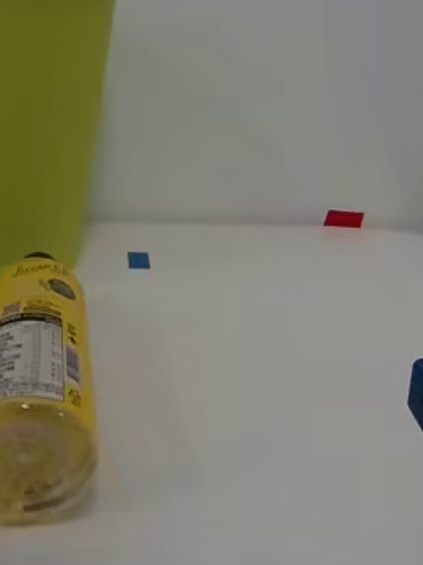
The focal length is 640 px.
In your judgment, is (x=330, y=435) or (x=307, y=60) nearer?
(x=330, y=435)

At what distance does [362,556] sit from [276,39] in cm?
47.2

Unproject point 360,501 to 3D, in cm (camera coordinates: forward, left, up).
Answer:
(33.1, -7.3, -10.6)

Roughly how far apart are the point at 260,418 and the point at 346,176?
1.259ft

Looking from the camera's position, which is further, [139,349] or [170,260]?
[170,260]

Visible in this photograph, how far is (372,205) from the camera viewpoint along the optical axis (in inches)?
28.16

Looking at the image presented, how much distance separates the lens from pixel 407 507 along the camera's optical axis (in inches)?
13.02

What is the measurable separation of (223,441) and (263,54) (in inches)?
15.84

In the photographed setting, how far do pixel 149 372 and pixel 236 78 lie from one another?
33.6 centimetres

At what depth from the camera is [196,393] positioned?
0.40 metres

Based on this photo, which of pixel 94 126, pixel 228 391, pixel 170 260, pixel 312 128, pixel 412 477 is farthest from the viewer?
pixel 312 128

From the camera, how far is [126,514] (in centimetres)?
30.3

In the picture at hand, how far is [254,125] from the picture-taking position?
642 millimetres

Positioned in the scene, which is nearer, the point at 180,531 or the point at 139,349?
the point at 180,531

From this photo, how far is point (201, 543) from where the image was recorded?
0.29 meters

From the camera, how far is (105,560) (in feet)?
0.92

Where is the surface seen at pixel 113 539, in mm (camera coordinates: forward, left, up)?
(289, 43, -111)

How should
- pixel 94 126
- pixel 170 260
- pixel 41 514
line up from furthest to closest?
pixel 170 260, pixel 94 126, pixel 41 514

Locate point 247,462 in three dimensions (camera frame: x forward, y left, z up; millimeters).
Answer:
(346, -18, -93)

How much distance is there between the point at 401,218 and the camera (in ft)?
2.40

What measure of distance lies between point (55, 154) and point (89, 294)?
115mm

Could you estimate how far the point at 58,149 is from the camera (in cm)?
45.8

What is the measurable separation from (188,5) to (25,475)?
17.98 inches
